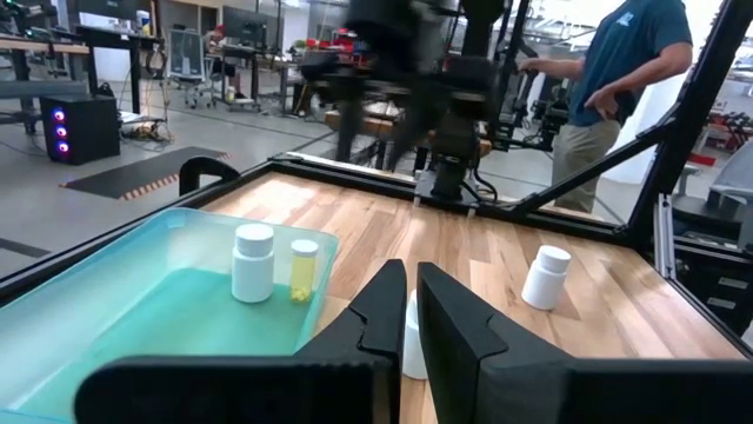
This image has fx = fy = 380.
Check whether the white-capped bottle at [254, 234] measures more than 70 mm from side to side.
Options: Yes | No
No
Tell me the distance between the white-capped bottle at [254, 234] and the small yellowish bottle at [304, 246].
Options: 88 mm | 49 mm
49 mm
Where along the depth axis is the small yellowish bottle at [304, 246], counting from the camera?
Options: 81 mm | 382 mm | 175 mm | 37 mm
382 mm
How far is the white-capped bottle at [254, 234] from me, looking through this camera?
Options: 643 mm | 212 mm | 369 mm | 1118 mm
369 mm
